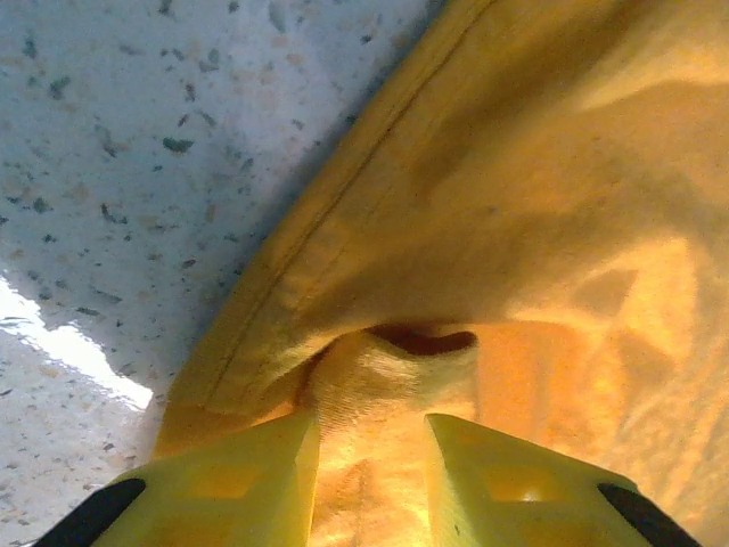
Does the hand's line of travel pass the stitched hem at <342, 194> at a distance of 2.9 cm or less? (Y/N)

N

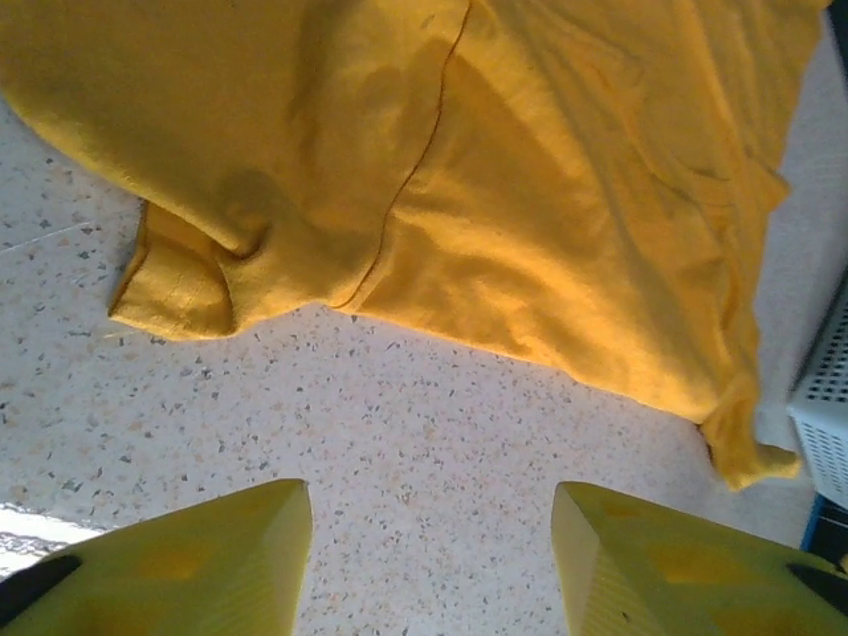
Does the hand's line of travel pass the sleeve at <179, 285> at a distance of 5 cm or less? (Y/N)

N

